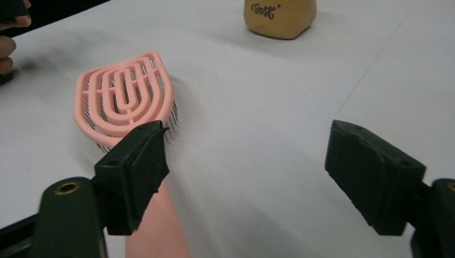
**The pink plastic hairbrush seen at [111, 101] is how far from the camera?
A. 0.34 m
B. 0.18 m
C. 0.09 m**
B

